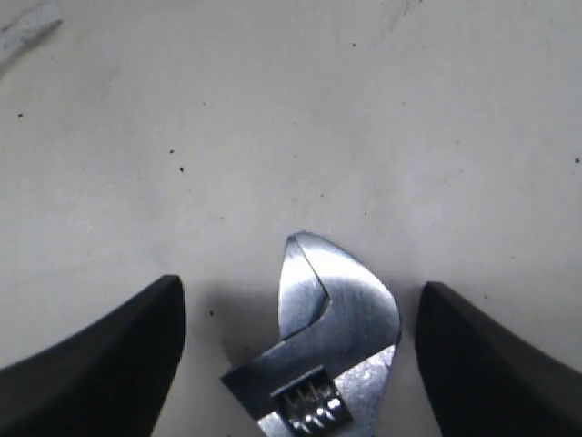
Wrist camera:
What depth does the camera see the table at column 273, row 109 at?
138 mm
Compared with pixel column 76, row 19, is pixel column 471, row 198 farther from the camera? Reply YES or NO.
NO
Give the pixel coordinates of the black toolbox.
I don't see the black toolbox anywhere in the frame.
